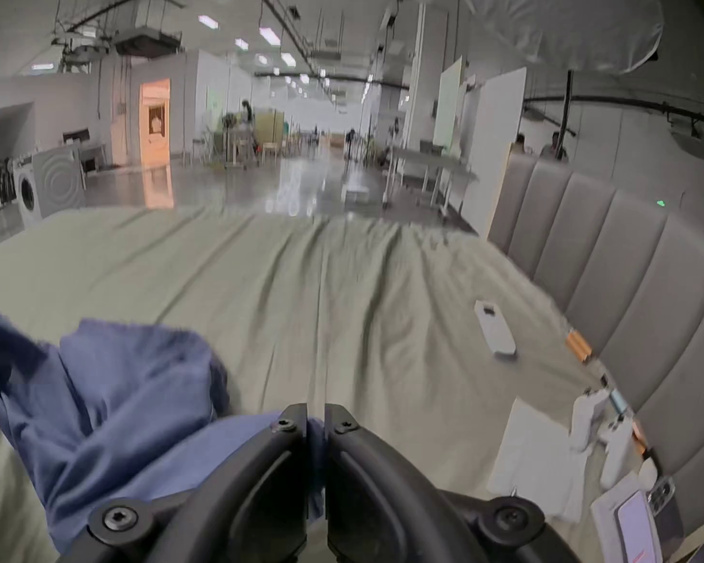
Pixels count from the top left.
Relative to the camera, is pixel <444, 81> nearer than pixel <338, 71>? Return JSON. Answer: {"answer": true}
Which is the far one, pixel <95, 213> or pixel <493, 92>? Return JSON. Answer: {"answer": "pixel <493, 92>"}
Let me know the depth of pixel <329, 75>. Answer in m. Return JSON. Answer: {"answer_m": 5.89}
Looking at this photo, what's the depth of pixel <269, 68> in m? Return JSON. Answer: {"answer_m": 5.60}
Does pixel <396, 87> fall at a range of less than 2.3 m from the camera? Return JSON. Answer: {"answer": false}
